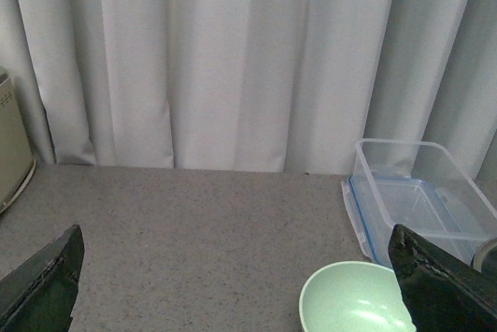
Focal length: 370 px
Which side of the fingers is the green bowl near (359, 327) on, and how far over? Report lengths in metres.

right: 0.159

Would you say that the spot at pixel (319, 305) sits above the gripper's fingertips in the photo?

no

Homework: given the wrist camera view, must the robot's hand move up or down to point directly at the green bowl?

down

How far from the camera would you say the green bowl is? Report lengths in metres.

0.384

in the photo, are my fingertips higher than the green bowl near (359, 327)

yes

